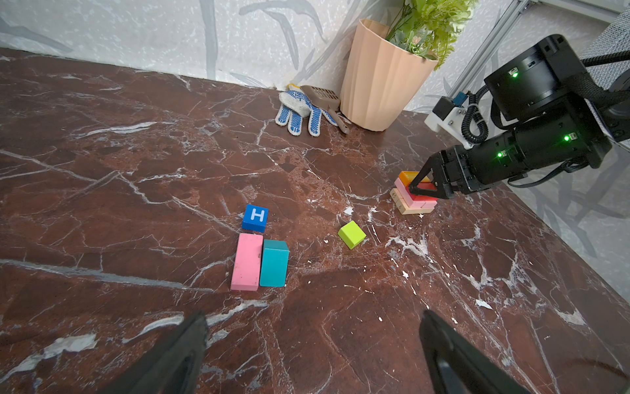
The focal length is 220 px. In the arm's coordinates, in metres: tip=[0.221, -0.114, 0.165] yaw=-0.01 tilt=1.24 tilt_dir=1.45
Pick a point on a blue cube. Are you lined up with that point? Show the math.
Blue cube: at (255, 217)
Where the gripper would land if lowered vertically: (258, 377)
Offset right in the picture ≈ -0.033 m
Offset up in the picture ≈ 0.157 m
Picture right, in the arm's axes = (cos(yaw), sin(yaw)) = (cos(-0.01), sin(-0.01)) = (1.000, -0.010)
Picture up, in the arm's axes = (-sin(yaw), cos(yaw)) = (0.010, 1.000)
Move = offset right × picture right + offset up × picture up = -0.033 × (1.000, -0.010) + 0.157 × (0.010, 1.000) = (-0.031, 0.157) m
Target = tip + move = (0.221, -0.114) + (-0.031, 0.157) = (0.190, 0.043) m
Length of the move = √((-0.031)² + 0.157²) = 0.160 m
Lined up (within 0.02 m)? 0.160 ≥ 0.02, so no
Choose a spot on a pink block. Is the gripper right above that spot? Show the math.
Pink block: at (246, 261)
Where the gripper would land if lowered vertically: (258, 377)
Offset right in the picture ≈ -0.032 m
Offset up in the picture ≈ 0.098 m
Picture right, in the arm's axes = (cos(yaw), sin(yaw)) = (cos(-0.01), sin(-0.01)) = (1.000, -0.010)
Picture up, in the arm's axes = (-sin(yaw), cos(yaw)) = (0.010, 1.000)
Move = offset right × picture right + offset up × picture up = -0.032 × (1.000, -0.010) + 0.098 × (0.010, 1.000) = (-0.031, 0.098) m
Target = tip + move = (0.221, -0.114) + (-0.031, 0.098) = (0.190, -0.016) m
Length of the move = √((-0.031)² + 0.098²) = 0.103 m
Lined up (within 0.02 m)? 0.103 ≥ 0.02, so no
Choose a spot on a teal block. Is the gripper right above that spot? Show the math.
Teal block: at (273, 263)
Where the gripper would land if lowered vertically: (258, 377)
Offset right in the picture ≈ -0.002 m
Offset up in the picture ≈ 0.098 m
Picture right, in the arm's axes = (cos(yaw), sin(yaw)) = (cos(-0.01), sin(-0.01)) = (1.000, -0.010)
Picture up, in the arm's axes = (-sin(yaw), cos(yaw)) = (0.010, 1.000)
Move = offset right × picture right + offset up × picture up = -0.002 × (1.000, -0.010) + 0.098 × (0.010, 1.000) = (-0.001, 0.098) m
Target = tip + move = (0.221, -0.114) + (-0.001, 0.098) = (0.220, -0.016) m
Length of the move = √((-0.001)² + 0.098²) = 0.098 m
Lined up (within 0.02 m)? 0.098 ≥ 0.02, so no
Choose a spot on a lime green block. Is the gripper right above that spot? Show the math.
Lime green block: at (351, 233)
Where the gripper would land if lowered vertically: (258, 377)
Offset right in the picture ≈ 0.108 m
Offset up in the picture ≈ 0.160 m
Picture right, in the arm's axes = (cos(yaw), sin(yaw)) = (cos(-0.01), sin(-0.01)) = (1.000, -0.010)
Picture up, in the arm's axes = (-sin(yaw), cos(yaw)) = (0.010, 1.000)
Move = offset right × picture right + offset up × picture up = 0.108 × (1.000, -0.010) + 0.160 × (0.010, 1.000) = (0.110, 0.159) m
Target = tip + move = (0.221, -0.114) + (0.110, 0.159) = (0.331, 0.045) m
Length of the move = √(0.110² + 0.159²) = 0.193 m
Lined up (within 0.02 m)? 0.193 ≥ 0.02, so no
